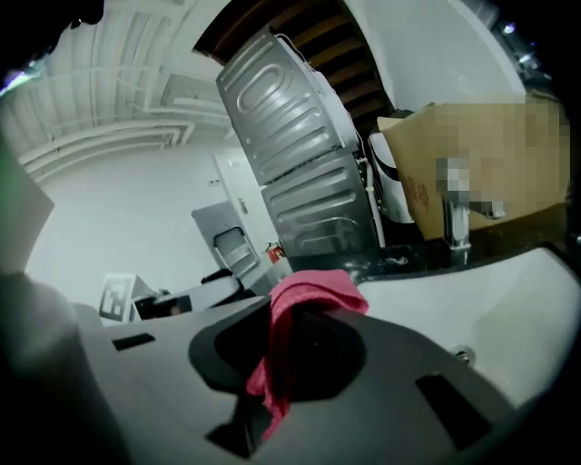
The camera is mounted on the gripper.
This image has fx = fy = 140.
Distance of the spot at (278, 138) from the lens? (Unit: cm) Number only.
56.7
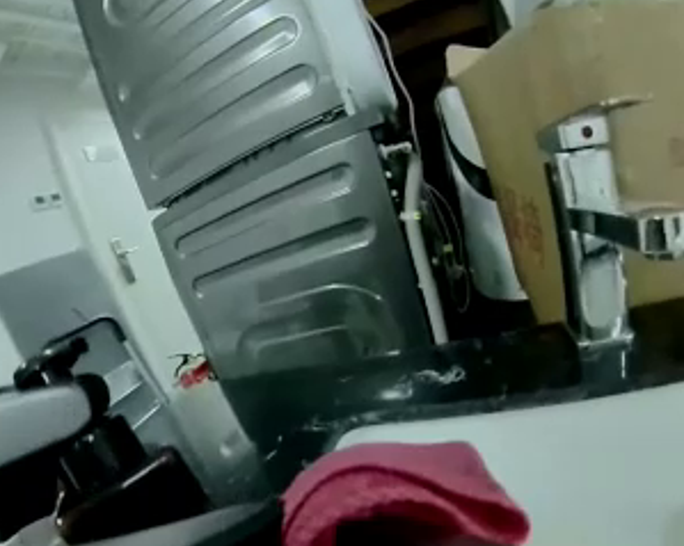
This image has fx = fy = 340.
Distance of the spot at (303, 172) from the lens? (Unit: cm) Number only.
59.1
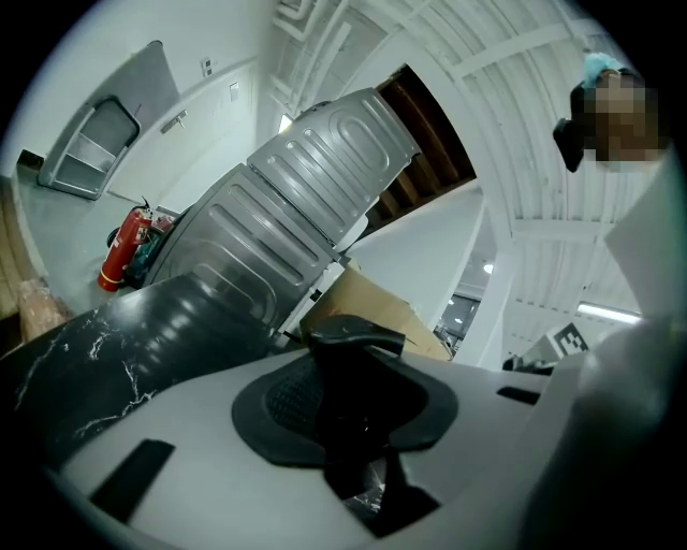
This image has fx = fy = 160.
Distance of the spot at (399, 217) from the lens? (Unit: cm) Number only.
187.5
